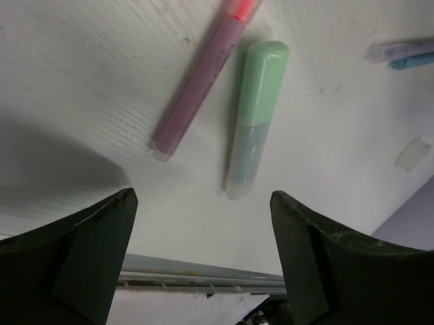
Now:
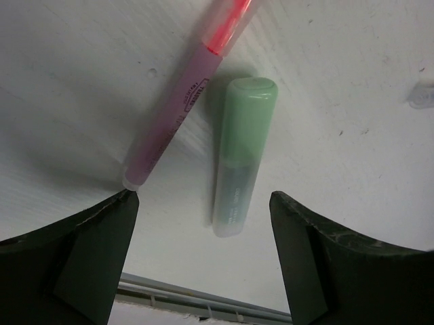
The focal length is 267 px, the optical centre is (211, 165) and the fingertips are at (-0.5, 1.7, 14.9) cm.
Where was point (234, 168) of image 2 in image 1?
[251, 126]
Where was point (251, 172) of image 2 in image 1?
[265, 129]
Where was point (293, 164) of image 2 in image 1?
[287, 123]
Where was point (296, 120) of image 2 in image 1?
[290, 80]
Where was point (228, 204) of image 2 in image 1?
[244, 164]
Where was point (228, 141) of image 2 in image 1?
[247, 101]
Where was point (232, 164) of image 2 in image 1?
[250, 123]
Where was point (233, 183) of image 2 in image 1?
[249, 141]
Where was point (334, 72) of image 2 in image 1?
[318, 35]
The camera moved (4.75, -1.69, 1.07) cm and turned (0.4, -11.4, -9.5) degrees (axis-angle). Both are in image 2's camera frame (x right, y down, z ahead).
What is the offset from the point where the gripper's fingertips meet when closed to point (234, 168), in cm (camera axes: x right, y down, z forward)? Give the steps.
Same point in image 1: (251, 126)
Lens distortion: small
With the camera's turn undone = (251, 126) rotated by (-0.4, 11.4, 9.5) degrees = (314, 138)
Shift in x = 314 − 234 = 80 px
Pixels from centre = 314 − 211 = 103 px
Depth = (focal length × move right − pixels from centre × move ahead) ÷ shift = (267 × 4.75 − 103 × 1.07) ÷ 80 = (1268.25 − 110.21) ÷ 80 = 1158.04 ÷ 80 = 14.5 cm
Right of the camera = (x − centre x) × depth ÷ focal length = (234 − 211) × 14.5 ÷ 267 = 1.2 cm
Down from the camera = (y − centre y) × depth ÷ focal length = (168 − 165) × 14.5 ÷ 267 = 0.2 cm
From the fingertips = (right, down, depth) − fingertips = (1.2, 0.2, 14.5) − (-0.5, 1.7, 14.9) = (1.7, -1.5, -0.4) cm
Between the fingers? maybe
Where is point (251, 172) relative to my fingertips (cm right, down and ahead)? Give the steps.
Same point in image 1: (265, 129)
Lens distortion: small
With the camera's turn undone = (265, 129) rotated by (-0.4, 11.4, 9.5) degrees = (329, 143)
Shift in x = 329 − 251 = 78 px
Pixels from centre = 329 − 211 = 118 px
Depth = (focal length × move right − pixels from centre × move ahead) ÷ shift = (267 × 4.75 − 118 × 1.07) ÷ 78 = (1268.25 − 126.26) ÷ 78 = 1141.99 ÷ 78 = 14.6 cm
Right of the camera = (x − centre x) × depth ÷ focal length = (251 − 211) × 14.6 ÷ 267 = 2.2 cm
Down from the camera = (y − centre y) × depth ÷ focal length = (172 − 165) × 14.6 ÷ 267 = 0.4 cm
From the fingertips = (right, down, depth) − fingertips = (2.2, 0.4, 14.6) − (-0.5, 1.7, 14.9) = (2.7, -1.3, -0.3) cm
Between the fingers? maybe
